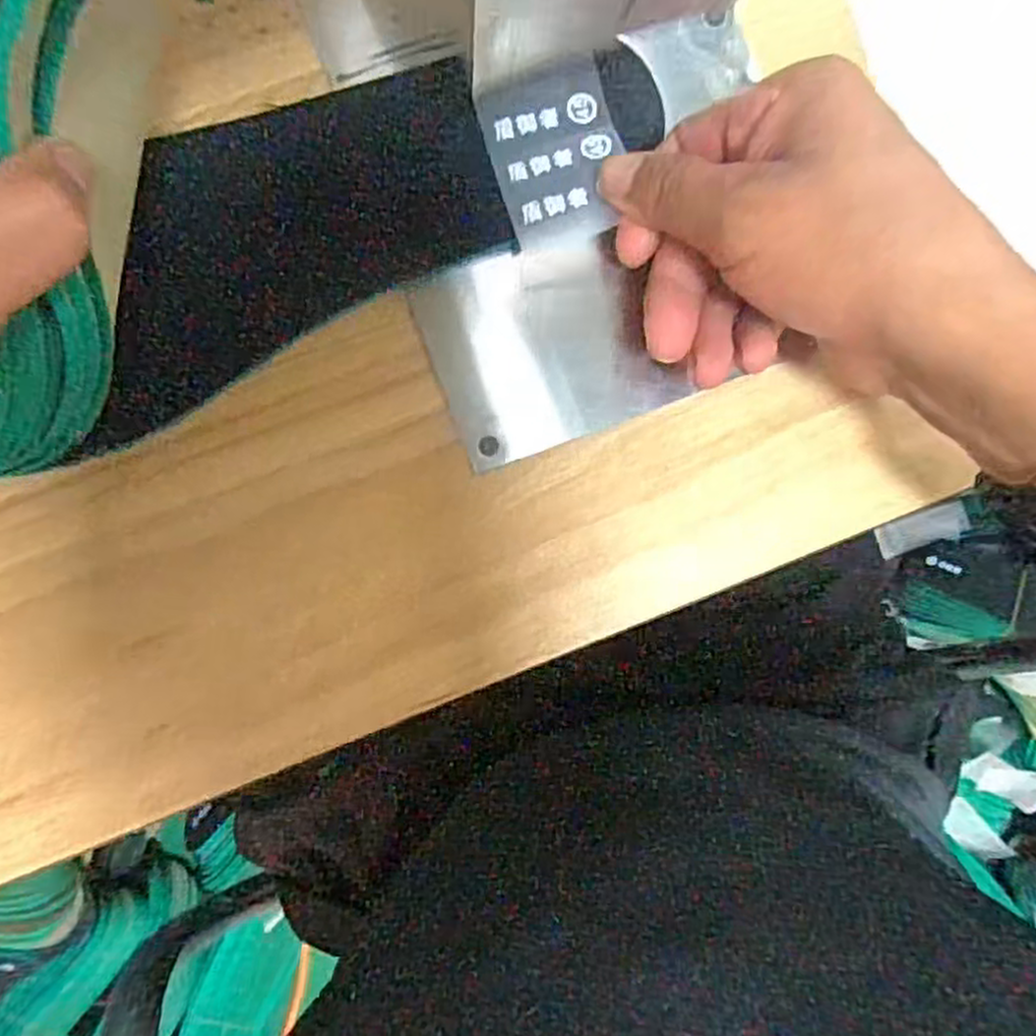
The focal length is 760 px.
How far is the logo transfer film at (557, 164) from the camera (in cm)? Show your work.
Edges: (535, 72), (587, 236)
Real size ≈ 5.9 cm
Size in the image = sqrt((587 - 535)^2 + (236 - 72)^2) = 172 px
Distance from the camera = focal length * real size / size in the image = 760 * 5.9 / 172 = 26.1 cm
